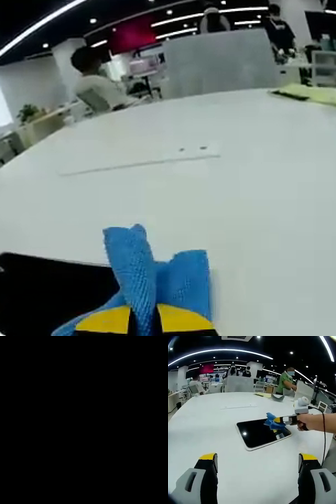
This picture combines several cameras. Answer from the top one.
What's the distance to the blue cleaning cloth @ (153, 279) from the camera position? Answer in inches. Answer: 4.2 in
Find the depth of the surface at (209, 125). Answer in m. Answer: 0.469 m
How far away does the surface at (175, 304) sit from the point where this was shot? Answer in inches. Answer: 3.9 in
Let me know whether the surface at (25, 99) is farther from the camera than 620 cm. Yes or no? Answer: no
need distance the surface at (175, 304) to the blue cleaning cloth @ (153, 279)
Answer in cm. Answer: 1.7 cm
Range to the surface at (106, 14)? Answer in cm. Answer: 431.3 cm
